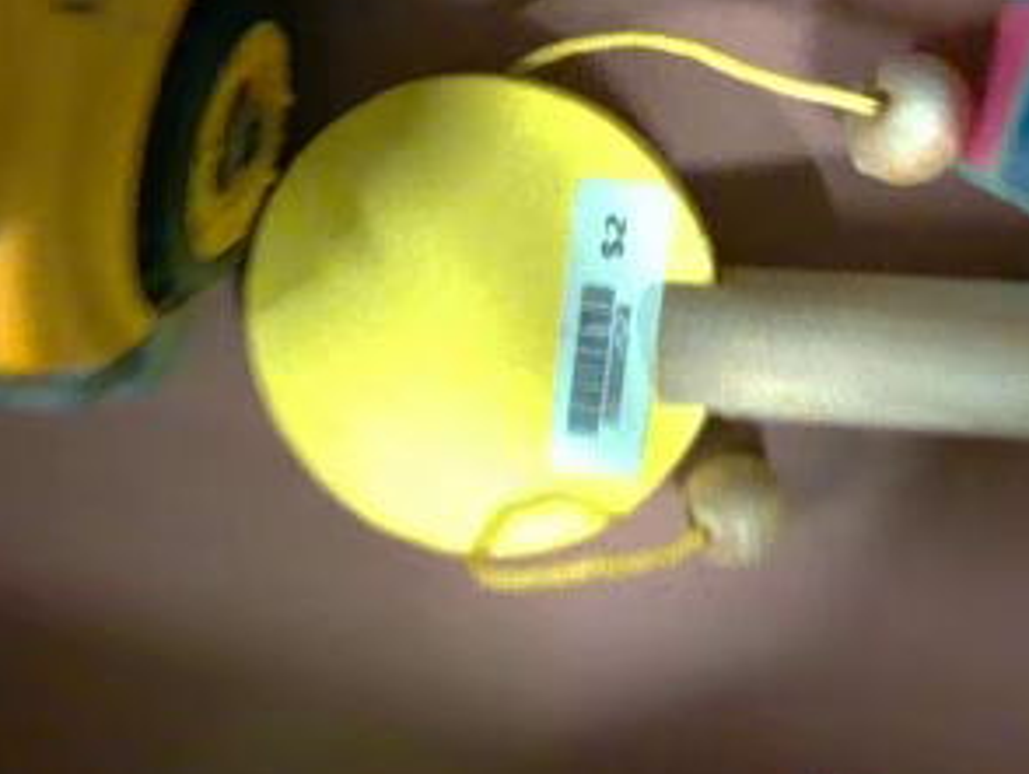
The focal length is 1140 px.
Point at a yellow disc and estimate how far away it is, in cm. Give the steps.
Location: (407, 264)
Opposite edges: (463, 552), (491, 77)
Apparent size = √((491 - 463)² + (552 - 77)²) = 476 px
True size ≈ 5.1 cm
Depth = focal length × true size / apparent size = 1140 × 5.1 / 476 = 12.2 cm
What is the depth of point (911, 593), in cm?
13.3
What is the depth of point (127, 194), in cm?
9.2
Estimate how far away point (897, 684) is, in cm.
13.7
